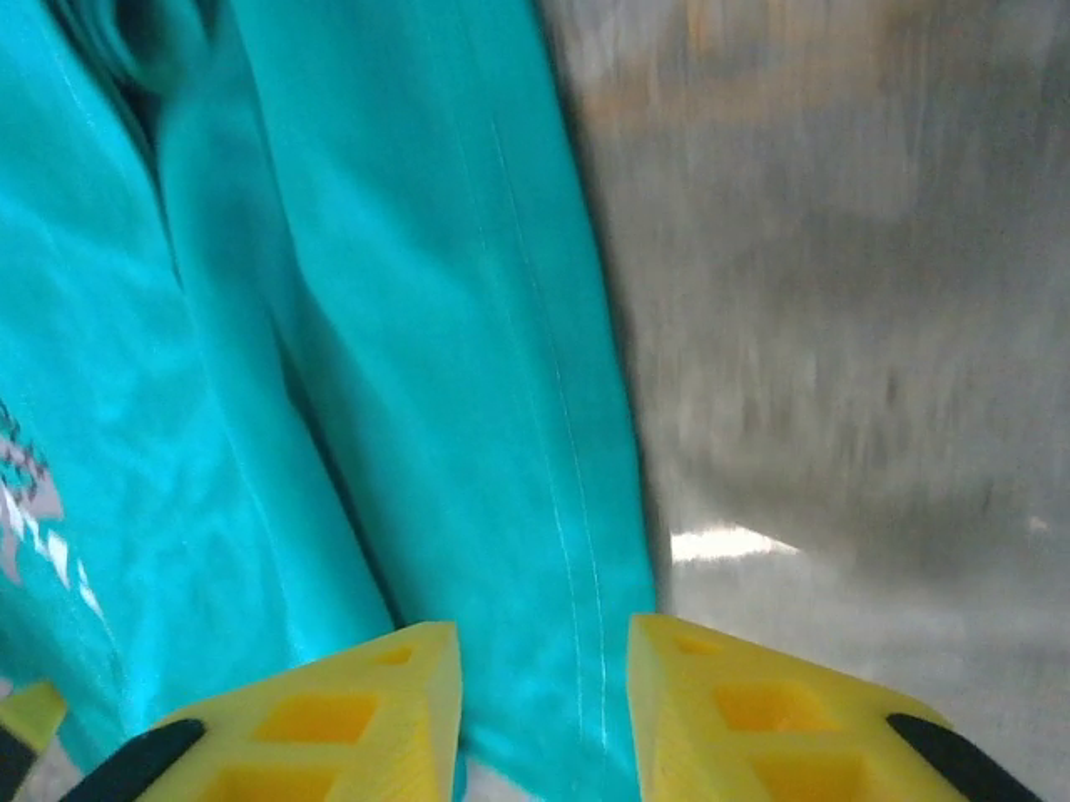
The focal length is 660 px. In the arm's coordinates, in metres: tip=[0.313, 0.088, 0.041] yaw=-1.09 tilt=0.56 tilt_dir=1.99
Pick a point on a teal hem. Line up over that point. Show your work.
Teal hem: at (535, 502)
Spot straight below the gripper: (623, 551)
Gap right in the picture ≈ -0.017 m
Gap up in the picture ≈ 0.006 m
Picture right, in the arm's axes = (cos(yaw), sin(yaw)) = (cos(-1.09), sin(-1.09)) = (0.462, -0.887)
Picture up, in the arm's axes = (-sin(yaw), cos(yaw)) = (0.887, 0.462)
Move = gap right * picture right + gap up * picture up = -0.017 * (0.462, -0.887) + 0.006 * (0.887, 0.462) = (-0.003, 0.018) m
Goal = tip + move = (0.313, 0.088) + (-0.003, 0.018) = (0.310, 0.106) m
Distance to move = sqrt((-0.003)^2 + 0.018^2) = 0.018 m
Lined up before the move (within 0.02 m)? 0.018 < 0.02, so yes
